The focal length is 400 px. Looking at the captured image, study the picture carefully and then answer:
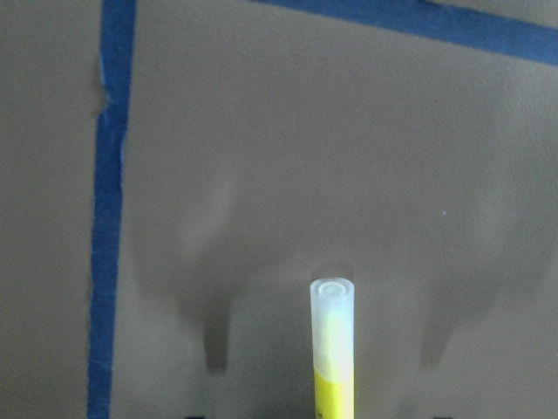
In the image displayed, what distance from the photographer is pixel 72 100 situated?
0.425 ft

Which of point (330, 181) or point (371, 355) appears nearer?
point (330, 181)

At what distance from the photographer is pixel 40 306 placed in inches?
6.11

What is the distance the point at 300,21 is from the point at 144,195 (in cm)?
7.7

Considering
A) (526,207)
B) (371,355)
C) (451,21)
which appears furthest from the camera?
(371,355)

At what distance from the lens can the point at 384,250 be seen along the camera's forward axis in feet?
0.488

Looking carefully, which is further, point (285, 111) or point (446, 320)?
point (446, 320)

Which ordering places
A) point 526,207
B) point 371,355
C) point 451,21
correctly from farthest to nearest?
1. point 371,355
2. point 526,207
3. point 451,21

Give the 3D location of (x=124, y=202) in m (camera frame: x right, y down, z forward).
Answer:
(-0.055, -0.002, 0.141)

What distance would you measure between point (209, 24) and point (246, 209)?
6.1 centimetres

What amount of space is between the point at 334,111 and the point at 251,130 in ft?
0.091

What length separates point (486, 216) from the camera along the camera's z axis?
14.4cm

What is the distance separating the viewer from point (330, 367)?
0.153 m

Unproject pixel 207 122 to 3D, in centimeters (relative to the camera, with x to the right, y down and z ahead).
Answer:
(-2.4, -2.8, 13.2)

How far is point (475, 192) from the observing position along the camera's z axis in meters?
0.141

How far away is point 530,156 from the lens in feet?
0.451

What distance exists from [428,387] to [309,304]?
0.217 ft

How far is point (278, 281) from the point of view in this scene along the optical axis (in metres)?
0.153

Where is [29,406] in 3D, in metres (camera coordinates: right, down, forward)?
(-0.108, 0.085, 0.172)

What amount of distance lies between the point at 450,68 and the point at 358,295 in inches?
3.38

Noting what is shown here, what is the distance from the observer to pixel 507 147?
136 mm

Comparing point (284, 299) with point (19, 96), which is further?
point (284, 299)

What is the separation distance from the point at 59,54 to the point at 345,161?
0.097 meters
